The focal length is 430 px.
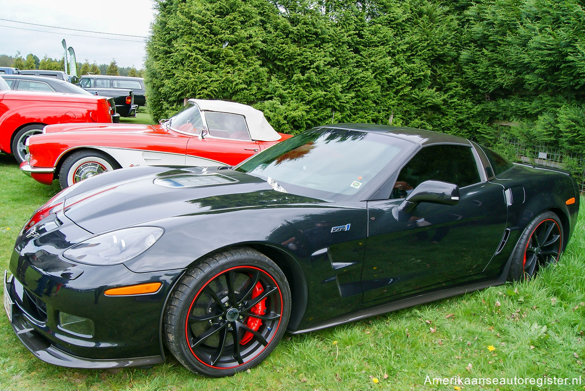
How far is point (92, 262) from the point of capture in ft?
6.43

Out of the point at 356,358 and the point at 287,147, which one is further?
the point at 287,147

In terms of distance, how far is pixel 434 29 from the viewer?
30.3ft

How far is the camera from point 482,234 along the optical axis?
304 centimetres

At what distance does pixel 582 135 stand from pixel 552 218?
14.4 feet

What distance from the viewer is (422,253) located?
2.75 m

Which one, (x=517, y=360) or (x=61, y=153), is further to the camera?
(x=61, y=153)

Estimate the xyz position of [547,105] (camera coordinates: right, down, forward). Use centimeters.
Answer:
(455, -160, 762)

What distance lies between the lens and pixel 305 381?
227cm

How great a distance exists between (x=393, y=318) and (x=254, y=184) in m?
1.34

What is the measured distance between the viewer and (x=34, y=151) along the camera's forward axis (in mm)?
5121

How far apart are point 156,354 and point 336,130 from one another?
2.13 meters

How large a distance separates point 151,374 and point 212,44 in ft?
24.0

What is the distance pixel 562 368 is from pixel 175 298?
222cm

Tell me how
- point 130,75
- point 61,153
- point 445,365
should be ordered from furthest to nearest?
point 130,75 > point 61,153 > point 445,365

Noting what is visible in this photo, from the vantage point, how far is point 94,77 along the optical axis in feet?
63.7

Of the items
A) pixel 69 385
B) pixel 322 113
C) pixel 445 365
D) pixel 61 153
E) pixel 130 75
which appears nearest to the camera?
pixel 69 385

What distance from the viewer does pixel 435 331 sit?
283 cm

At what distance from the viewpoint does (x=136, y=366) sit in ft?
6.67

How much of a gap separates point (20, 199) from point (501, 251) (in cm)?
551

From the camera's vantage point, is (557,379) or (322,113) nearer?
(557,379)

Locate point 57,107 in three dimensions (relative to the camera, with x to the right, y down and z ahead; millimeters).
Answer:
(-4005, -1498, 7285)

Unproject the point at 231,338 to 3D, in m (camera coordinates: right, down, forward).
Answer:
(-0.33, 0.77, 2.30)
